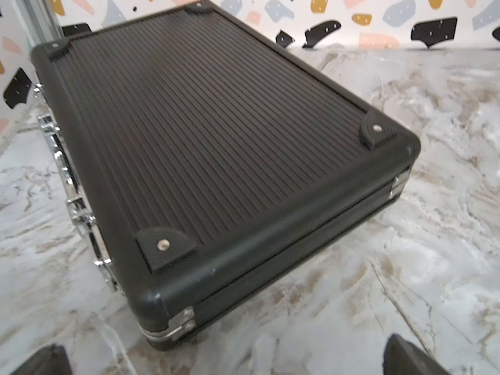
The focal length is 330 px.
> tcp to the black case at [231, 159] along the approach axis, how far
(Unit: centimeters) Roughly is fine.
13cm
